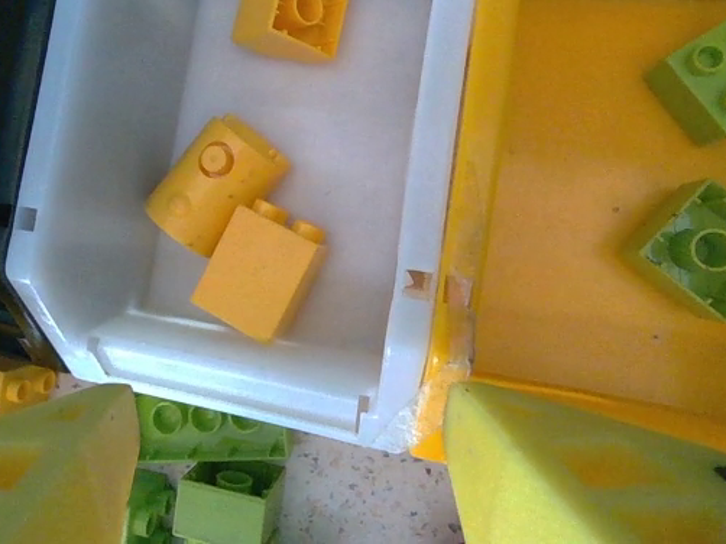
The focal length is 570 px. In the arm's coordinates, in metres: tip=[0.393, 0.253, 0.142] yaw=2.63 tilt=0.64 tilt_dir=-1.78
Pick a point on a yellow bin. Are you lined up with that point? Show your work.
Yellow bin: at (569, 285)
Going straight down, the gripper lands at: (358, 343)
Offset right in the picture ≈ 0.075 m
Offset up in the picture ≈ 0.020 m
Picture right, in the arm's axes = (cos(yaw), sin(yaw)) = (cos(2.63), sin(2.63)) = (-0.872, 0.490)
Picture up, in the arm's axes = (-sin(yaw), cos(yaw)) = (-0.490, -0.872)
Move = offset right * picture right + offset up * picture up = 0.075 * (-0.872, 0.490) + 0.020 * (-0.490, -0.872) = (-0.075, 0.019) m
Target = tip + move = (0.393, 0.253) + (-0.075, 0.019) = (0.318, 0.272) m
Length of the move = sqrt((-0.075)^2 + 0.019^2) = 0.077 m
Lined up (within 0.02 m)? 0.077 >= 0.02, so no
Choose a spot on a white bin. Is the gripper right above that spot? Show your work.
White bin: at (437, 139)
Going straight down, the gripper lands at: (358, 343)
Offset right in the picture ≈ 0.028 m
Offset up in the picture ≈ 0.056 m
Picture right, in the arm's axes = (cos(yaw), sin(yaw)) = (cos(2.63), sin(2.63)) = (-0.872, 0.490)
Picture up, in the arm's axes = (-sin(yaw), cos(yaw)) = (-0.490, -0.872)
Move = offset right * picture right + offset up * picture up = 0.028 * (-0.872, 0.490) + 0.056 * (-0.490, -0.872) = (-0.052, -0.035) m
Target = tip + move = (0.393, 0.253) + (-0.052, -0.035) = (0.341, 0.218) m
Length of the move = sqrt((-0.052)^2 + (-0.035)^2) = 0.063 m
Lined up (within 0.02 m)? 0.063 >= 0.02, so no
